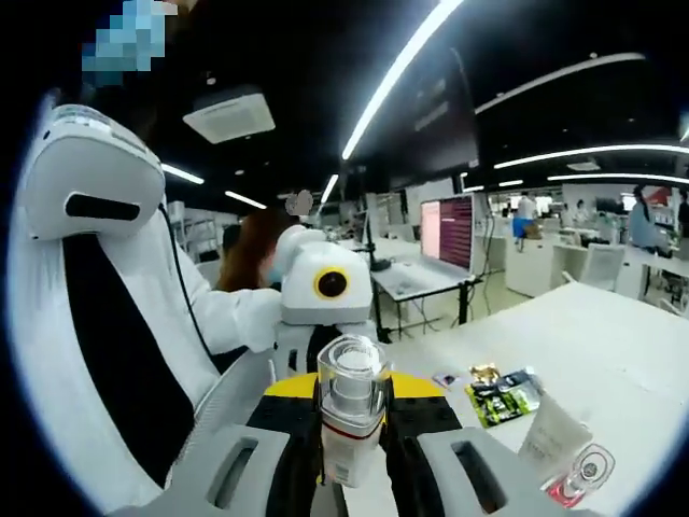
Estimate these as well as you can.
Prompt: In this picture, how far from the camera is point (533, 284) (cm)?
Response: 216.1 centimeters.

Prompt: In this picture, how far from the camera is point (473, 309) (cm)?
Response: 235.1 centimeters.

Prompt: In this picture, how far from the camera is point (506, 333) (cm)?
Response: 51.4 centimeters.

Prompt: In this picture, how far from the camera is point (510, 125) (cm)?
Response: 261.7 centimeters.

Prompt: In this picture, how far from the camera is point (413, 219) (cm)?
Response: 451.7 centimeters.

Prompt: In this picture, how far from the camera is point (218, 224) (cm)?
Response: 458.9 centimeters.

